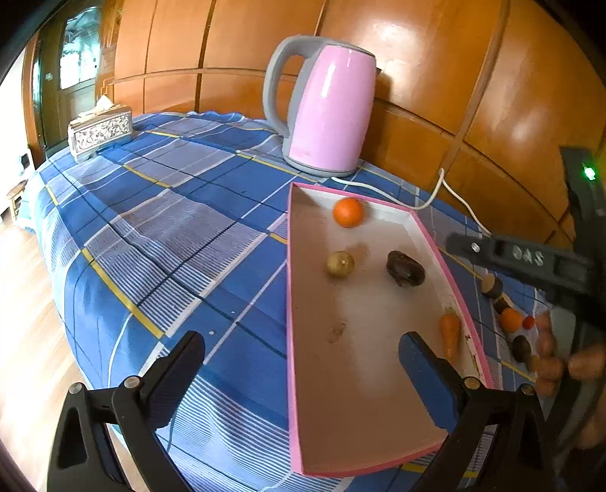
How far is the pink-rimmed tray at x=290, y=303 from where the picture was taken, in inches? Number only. 6.4
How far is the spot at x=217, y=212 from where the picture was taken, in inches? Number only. 10.5
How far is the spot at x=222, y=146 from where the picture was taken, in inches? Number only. 16.2
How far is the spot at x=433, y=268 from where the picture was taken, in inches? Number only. 10.2
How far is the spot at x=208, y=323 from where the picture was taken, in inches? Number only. 6.6
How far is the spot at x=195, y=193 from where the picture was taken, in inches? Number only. 11.3
